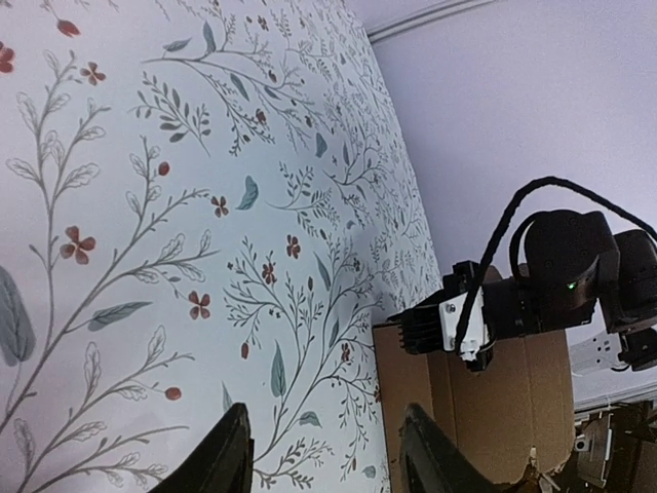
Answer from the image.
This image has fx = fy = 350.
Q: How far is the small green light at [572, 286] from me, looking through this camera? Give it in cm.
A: ~19.5 cm
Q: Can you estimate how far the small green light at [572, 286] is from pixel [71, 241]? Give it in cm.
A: ~27.4 cm
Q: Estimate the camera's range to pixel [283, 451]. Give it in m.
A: ~0.172 m
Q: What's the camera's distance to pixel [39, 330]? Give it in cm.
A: ~8.3 cm
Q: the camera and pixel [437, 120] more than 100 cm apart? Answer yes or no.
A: No
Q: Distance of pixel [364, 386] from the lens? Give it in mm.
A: ~281 mm
